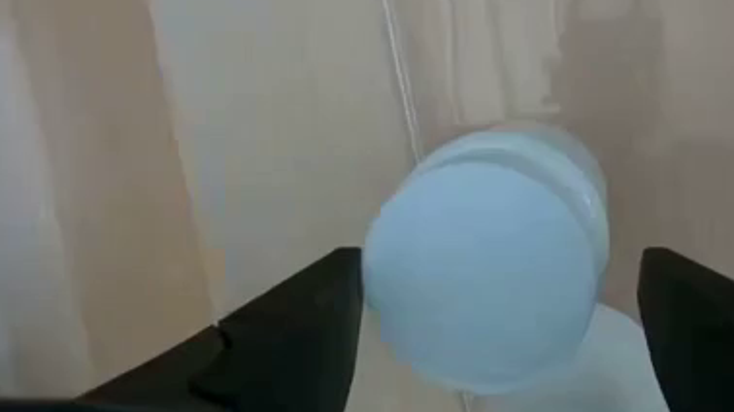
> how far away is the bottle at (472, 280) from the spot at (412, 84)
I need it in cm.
In the real scene, the spot at (412, 84) and the bottle at (472, 280) are separated by 8.5 cm, point to point.
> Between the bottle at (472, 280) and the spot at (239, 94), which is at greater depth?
Comparing how far the bottle at (472, 280) and the spot at (239, 94) are from the camera, the farther is the spot at (239, 94).
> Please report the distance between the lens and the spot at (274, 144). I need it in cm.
The spot at (274, 144) sits 18.5 cm from the camera.
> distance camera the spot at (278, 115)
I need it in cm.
From the lens, the spot at (278, 115) is about 18.2 cm away.
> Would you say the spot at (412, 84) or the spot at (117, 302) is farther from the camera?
Out of the spot at (412, 84) and the spot at (117, 302), the one further from the camera is the spot at (117, 302).
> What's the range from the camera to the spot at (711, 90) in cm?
From the lens, the spot at (711, 90) is about 14.1 cm away.
